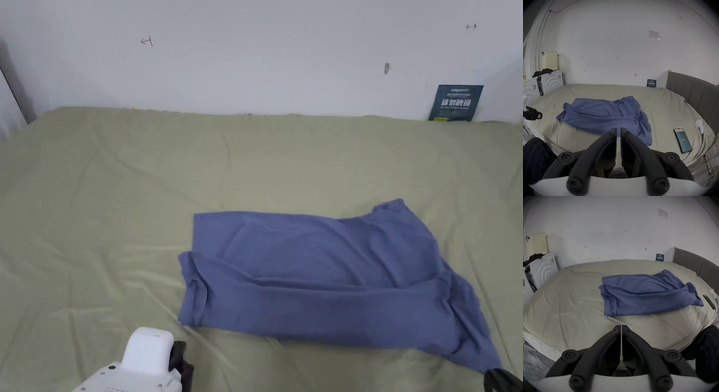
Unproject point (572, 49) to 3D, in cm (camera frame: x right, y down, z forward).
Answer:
(-103.4, -105.9, 109.7)

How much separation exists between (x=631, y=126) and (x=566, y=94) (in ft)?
2.863

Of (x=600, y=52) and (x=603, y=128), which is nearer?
(x=603, y=128)

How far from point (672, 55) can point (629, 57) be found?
32.63 inches

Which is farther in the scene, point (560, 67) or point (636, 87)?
point (560, 67)

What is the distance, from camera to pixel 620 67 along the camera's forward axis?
3.921ft

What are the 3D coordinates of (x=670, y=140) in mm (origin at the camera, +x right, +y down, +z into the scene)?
(255, 217, 270)

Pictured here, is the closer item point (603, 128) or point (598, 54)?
point (603, 128)

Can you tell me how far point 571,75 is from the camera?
135.1 cm

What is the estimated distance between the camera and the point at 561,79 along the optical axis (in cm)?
124.1

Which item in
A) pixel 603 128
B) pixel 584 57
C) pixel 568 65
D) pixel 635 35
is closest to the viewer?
pixel 603 128

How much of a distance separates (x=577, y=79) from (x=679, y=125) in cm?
177.1

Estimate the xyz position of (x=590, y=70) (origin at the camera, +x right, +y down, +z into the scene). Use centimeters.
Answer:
(-59.3, -54.0, 126.5)

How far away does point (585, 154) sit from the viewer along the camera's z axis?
0.046 meters

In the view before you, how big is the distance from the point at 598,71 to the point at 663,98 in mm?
1172

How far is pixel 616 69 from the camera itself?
47.85 inches

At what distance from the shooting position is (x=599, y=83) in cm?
134.7

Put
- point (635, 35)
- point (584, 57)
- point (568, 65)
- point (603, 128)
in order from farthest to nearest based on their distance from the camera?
point (568, 65) → point (584, 57) → point (635, 35) → point (603, 128)

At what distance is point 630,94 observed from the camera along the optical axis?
31.32 inches

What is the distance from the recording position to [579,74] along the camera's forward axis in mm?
1322

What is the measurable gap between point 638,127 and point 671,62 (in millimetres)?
1345

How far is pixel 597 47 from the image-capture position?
3.531ft

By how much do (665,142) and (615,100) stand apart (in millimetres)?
505
